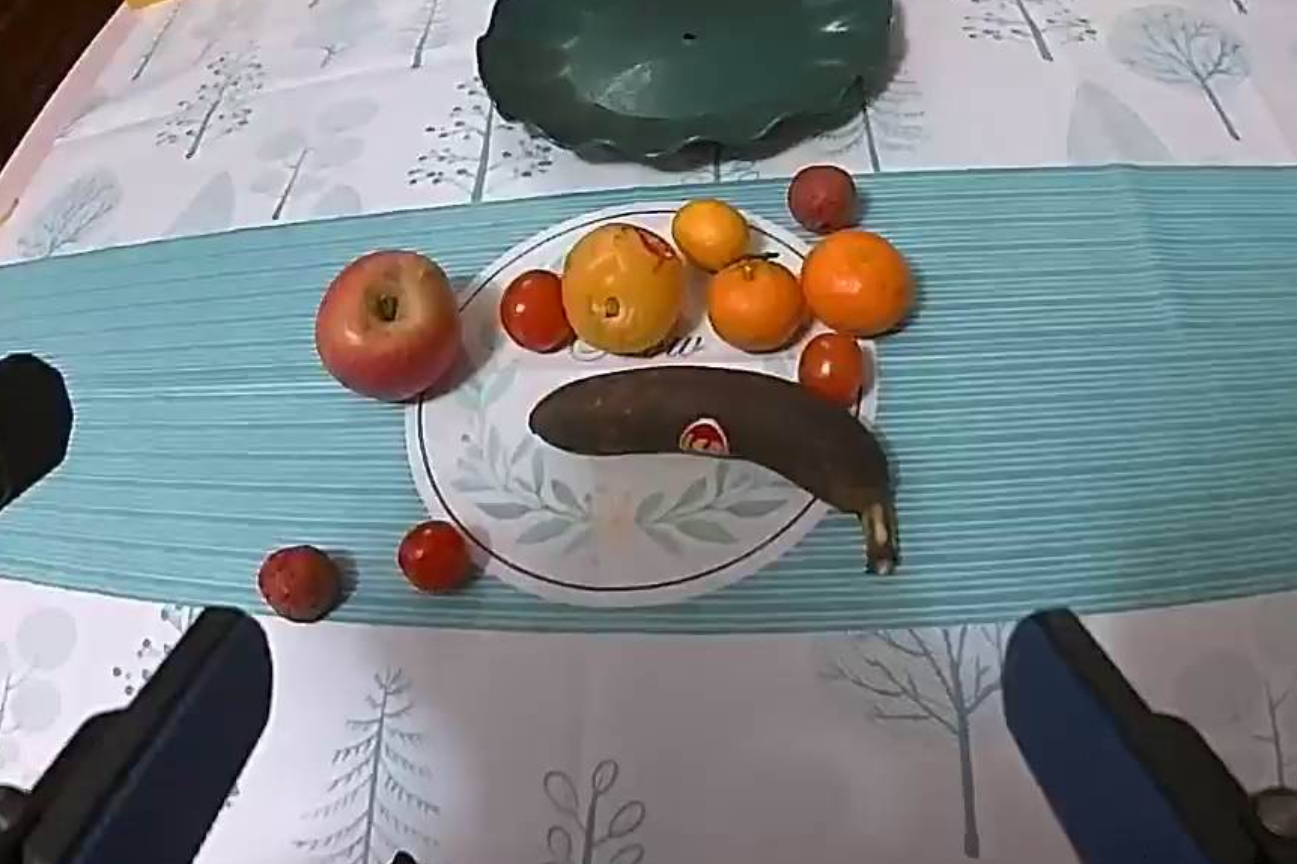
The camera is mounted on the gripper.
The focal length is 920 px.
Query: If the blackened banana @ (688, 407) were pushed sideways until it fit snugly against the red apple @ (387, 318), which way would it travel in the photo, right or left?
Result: left
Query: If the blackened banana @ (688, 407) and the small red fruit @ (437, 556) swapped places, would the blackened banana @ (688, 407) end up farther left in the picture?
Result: yes
